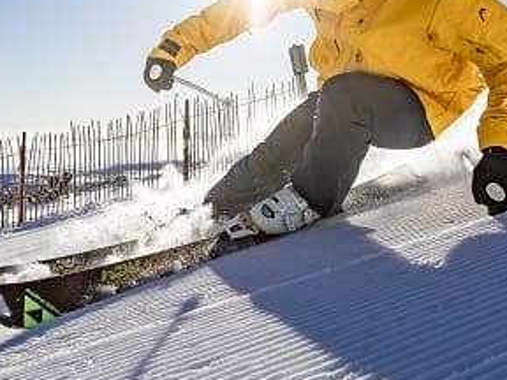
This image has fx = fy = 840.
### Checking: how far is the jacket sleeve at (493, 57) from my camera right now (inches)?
roughly 86.0 inches

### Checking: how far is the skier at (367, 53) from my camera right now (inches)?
roughly 93.2 inches

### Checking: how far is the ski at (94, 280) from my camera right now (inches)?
roughly 88.1 inches

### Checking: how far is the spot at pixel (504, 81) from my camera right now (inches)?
roughly 85.3 inches

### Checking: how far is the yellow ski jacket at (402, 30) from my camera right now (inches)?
roughly 89.0 inches

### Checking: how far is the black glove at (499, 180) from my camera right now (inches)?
roughly 82.2 inches

